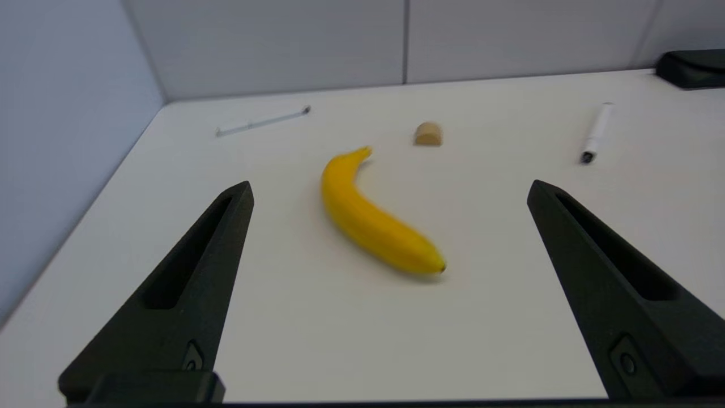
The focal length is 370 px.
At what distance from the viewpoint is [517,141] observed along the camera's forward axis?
476mm

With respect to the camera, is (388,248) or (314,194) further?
(314,194)

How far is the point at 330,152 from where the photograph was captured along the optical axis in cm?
47.6

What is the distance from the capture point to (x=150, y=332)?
6.7cm

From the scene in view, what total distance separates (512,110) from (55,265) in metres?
0.59

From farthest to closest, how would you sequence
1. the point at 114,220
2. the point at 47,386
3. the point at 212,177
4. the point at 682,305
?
the point at 212,177 > the point at 114,220 > the point at 47,386 > the point at 682,305

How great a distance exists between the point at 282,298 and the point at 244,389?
76 millimetres

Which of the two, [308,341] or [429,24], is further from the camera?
[429,24]

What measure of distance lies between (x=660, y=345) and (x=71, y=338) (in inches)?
14.83

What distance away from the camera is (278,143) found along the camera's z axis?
499 mm

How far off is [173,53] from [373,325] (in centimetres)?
53.1

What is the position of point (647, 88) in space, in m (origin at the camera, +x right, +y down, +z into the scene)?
(0.449, -0.194, 0.580)

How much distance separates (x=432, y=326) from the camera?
0.28 m

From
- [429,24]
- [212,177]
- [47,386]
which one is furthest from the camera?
[429,24]

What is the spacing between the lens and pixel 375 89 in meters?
0.62

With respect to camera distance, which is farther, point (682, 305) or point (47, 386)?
point (47, 386)

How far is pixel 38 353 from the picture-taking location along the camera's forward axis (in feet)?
0.93

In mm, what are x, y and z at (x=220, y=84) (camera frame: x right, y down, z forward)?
(-244, -207, 602)

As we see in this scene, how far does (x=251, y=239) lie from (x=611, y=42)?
0.65 m

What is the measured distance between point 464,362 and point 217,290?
0.732 ft

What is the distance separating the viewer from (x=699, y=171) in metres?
0.41

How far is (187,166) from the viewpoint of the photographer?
0.47 m

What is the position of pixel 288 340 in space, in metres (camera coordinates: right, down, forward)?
(-0.062, 0.101, 0.281)
